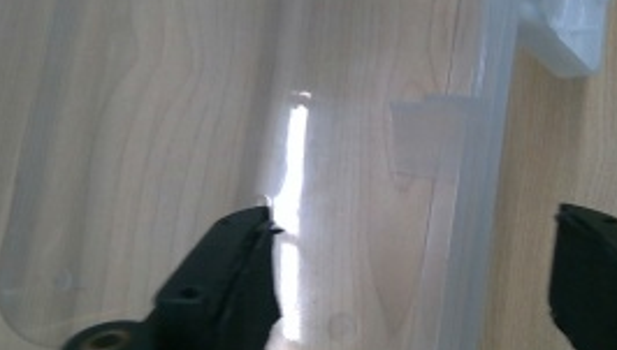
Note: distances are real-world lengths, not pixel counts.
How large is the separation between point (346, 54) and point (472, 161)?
0.07 metres

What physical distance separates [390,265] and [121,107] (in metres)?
0.13

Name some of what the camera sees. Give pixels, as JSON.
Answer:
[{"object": "clear wall", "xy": [474, 223]}, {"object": "white latch", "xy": [567, 5]}]

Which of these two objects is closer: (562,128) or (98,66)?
(562,128)

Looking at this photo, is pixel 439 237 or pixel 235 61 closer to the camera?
pixel 439 237

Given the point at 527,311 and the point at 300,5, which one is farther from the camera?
the point at 300,5

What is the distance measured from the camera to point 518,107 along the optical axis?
196mm

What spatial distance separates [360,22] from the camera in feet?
0.71

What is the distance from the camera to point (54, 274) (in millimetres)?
220

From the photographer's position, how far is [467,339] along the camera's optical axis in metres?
0.18

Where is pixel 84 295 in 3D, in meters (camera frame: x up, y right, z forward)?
(-0.050, -0.092, 0.216)

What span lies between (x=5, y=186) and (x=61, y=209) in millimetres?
28

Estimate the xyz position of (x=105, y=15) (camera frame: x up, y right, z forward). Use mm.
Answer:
(70, -88, 237)

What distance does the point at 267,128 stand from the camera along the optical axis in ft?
0.70

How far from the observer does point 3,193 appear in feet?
0.76

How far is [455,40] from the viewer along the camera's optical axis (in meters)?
0.21

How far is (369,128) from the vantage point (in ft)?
0.68

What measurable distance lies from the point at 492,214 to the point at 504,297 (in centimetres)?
3.3
